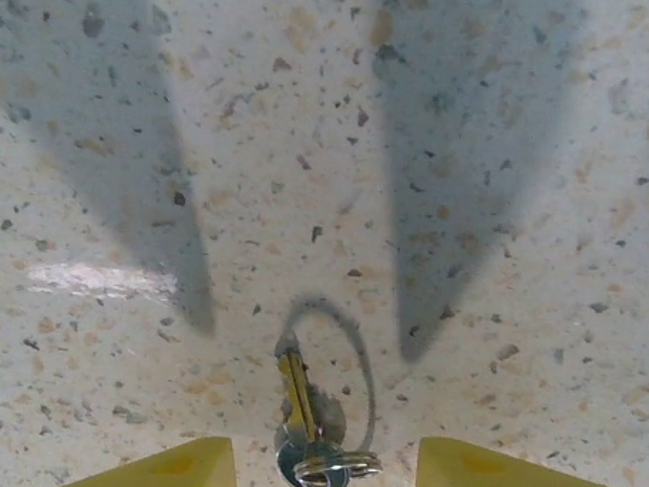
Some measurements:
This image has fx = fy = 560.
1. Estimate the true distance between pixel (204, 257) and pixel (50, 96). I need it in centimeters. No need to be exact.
3 cm
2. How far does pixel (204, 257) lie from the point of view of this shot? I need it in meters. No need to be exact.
0.09 m
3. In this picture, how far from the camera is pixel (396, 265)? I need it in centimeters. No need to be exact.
9 cm
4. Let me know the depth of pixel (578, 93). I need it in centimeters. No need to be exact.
8 cm
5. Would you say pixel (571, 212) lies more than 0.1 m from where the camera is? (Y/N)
N
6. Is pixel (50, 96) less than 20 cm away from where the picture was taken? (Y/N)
Y
